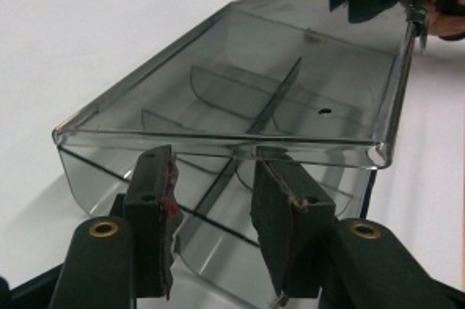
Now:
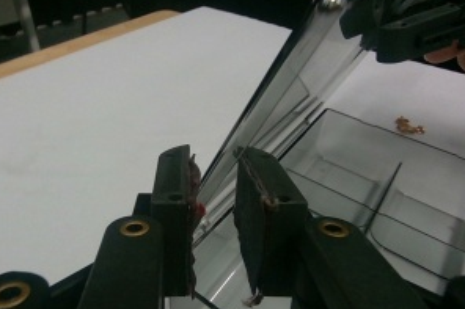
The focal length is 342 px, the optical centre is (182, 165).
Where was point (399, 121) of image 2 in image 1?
[307, 32]
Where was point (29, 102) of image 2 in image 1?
out of view
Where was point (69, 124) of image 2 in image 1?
out of view
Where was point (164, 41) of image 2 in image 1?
out of view
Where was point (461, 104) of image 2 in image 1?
hidden
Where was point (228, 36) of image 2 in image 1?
out of view
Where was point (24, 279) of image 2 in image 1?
on the gripper
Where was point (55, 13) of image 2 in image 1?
out of view
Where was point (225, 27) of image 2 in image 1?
out of view
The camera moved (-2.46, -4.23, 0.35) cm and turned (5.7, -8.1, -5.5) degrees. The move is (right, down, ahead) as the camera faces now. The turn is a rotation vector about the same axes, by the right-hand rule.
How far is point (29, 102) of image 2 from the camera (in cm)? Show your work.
Same point in image 1: out of view, so can't triangulate
Depth ~ 34.0 cm
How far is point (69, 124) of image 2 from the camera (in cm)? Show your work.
Same point in image 1: out of view, so can't triangulate
Depth ~ 31.0 cm
